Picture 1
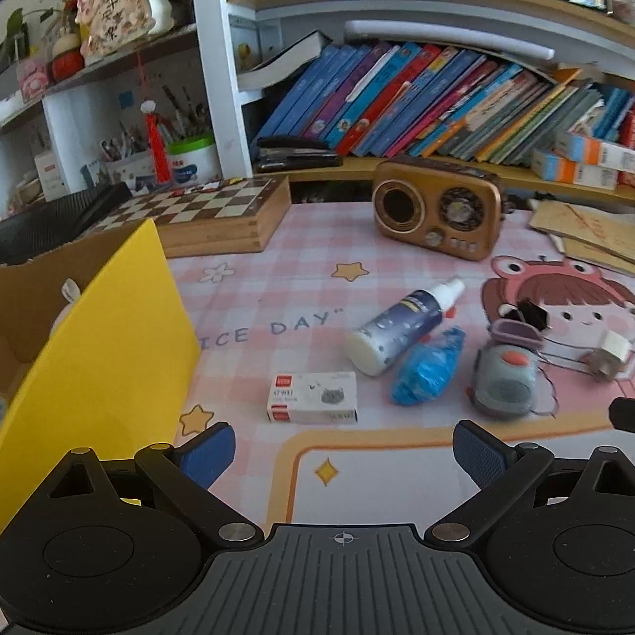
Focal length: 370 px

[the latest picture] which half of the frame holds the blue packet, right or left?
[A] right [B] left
[A]
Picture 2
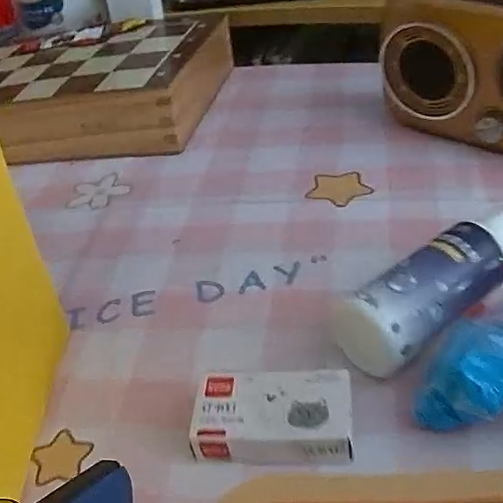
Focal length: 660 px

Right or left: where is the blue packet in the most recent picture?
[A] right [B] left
[A]
